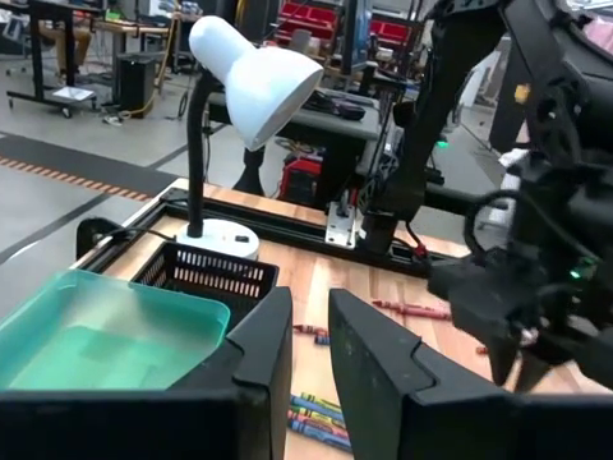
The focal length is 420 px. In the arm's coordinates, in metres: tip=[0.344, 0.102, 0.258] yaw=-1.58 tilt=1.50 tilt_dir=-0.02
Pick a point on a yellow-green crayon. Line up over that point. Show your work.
Yellow-green crayon: pixel (309, 396)
Spot straight below the gripper: below the image
Error right in the image ≈ 0.066 m
Error up in the image ≈ 0.222 m
Image right, in the arm's axes = (cos(yaw), sin(yaw)) = (cos(-1.58), sin(-1.58)) = (-0.009, -1.000)
Image up, in the arm's axes = (-sin(yaw), cos(yaw)) = (1.000, -0.009)
Move = error right × image right + error up × image up = 0.066 × (-0.009, -1.000) + 0.222 × (1.000, -0.009) = (0.221, -0.068) m
Target = tip + move = (0.344, 0.102) + (0.221, -0.068) = (0.565, 0.034) m
Distance to move = √(0.221² + (-0.068)²) = 0.231 m
Already lined up (within 0.02 m)? 0.231 ≥ 0.02, so no
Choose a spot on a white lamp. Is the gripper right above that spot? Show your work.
White lamp: pixel (268, 77)
Spot straight below the gripper: below the image
Error right in the image ≈ -0.024 m
Error up in the image ≈ 0.392 m
Image right, in the arm's axes = (cos(yaw), sin(yaw)) = (cos(-1.58), sin(-1.58)) = (-0.009, -1.000)
Image up, in the arm's axes = (-sin(yaw), cos(yaw)) = (1.000, -0.009)
Move = error right × image right + error up × image up = -0.024 × (-0.009, -1.000) + 0.392 × (1.000, -0.009) = (0.392, 0.020) m
Target = tip + move = (0.344, 0.102) + (0.392, 0.020) = (0.736, 0.122) m
Distance to move = √(0.392² + 0.020²) = 0.393 m
Lined up (within 0.02 m)? 0.393 ≥ 0.02, so no
